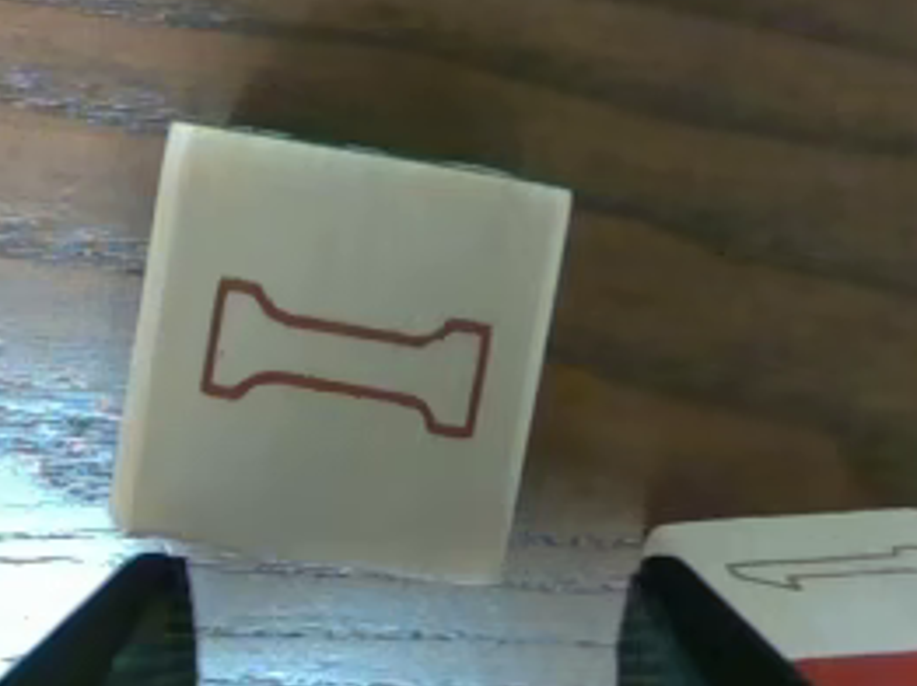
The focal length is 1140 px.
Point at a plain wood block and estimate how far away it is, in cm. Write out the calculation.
Location: (355, 267)
Endpoints: (304, 557), (372, 154)
Size in pixels = sqrt((372 - 304)^2 + (557 - 154)^2) = 409 px
Actual size: about 2.9 cm
Depth = focal length * actual size / size in pixels = 1140 * 2.9 / 409 = 8.1 cm
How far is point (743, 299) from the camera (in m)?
0.112
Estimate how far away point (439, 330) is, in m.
0.081
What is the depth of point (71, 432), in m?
0.112
